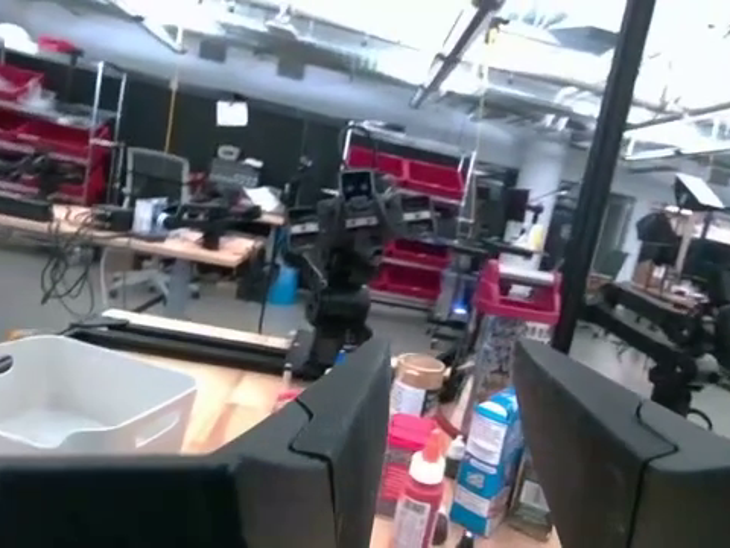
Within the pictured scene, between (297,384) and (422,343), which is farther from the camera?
(422,343)

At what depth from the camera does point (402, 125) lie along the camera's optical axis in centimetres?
476.0

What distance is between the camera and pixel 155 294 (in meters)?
3.782

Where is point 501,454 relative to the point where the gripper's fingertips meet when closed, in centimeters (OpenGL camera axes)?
(10.6, -14.7, -33.6)

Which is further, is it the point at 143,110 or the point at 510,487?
the point at 143,110

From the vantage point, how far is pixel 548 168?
468.8 centimetres

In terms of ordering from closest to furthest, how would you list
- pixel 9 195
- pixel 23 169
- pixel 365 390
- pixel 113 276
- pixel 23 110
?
1. pixel 365 390
2. pixel 9 195
3. pixel 23 169
4. pixel 113 276
5. pixel 23 110

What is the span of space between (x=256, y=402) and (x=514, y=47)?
457.0cm

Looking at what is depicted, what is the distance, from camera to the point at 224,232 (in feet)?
7.348

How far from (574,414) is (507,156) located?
16.322 ft

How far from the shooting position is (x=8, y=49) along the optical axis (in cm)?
427.2

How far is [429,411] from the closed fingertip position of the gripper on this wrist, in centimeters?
50.8

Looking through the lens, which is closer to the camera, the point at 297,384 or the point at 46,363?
the point at 46,363

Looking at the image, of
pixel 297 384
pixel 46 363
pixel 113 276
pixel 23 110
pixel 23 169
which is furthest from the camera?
pixel 23 110

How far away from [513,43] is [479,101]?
584 mm

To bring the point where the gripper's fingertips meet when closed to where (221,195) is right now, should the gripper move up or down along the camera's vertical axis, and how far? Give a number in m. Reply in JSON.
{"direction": "up", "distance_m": 0.373}

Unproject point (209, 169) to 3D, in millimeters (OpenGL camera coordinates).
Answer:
(-1400, 945, -4622)

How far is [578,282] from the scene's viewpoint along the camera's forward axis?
73.5 centimetres

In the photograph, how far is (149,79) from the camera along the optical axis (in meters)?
4.519

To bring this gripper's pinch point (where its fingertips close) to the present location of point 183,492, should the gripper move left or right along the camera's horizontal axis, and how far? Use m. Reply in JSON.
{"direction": "left", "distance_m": 0.033}

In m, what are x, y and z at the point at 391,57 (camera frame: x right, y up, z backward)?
(0.265, 2.064, -4.691)

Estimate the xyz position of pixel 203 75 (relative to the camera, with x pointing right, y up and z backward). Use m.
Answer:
(-1.439, 1.781, -4.566)

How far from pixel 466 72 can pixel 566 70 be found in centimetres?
92.9

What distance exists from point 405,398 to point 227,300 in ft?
12.523

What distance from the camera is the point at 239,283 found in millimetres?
2240

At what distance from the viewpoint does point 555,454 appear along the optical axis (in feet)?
0.266
